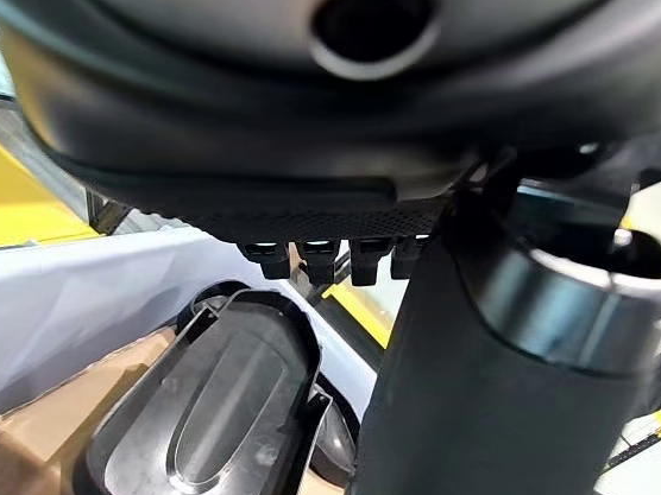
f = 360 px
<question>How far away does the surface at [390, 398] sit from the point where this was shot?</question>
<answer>Roughly 7.9 cm</answer>
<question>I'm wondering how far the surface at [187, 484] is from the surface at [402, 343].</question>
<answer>Roughly 25.1 cm</answer>
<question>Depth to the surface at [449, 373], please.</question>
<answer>Roughly 6.5 cm</answer>
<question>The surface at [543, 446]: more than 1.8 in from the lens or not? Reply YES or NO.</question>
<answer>YES</answer>
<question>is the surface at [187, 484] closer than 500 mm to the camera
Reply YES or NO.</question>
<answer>YES</answer>
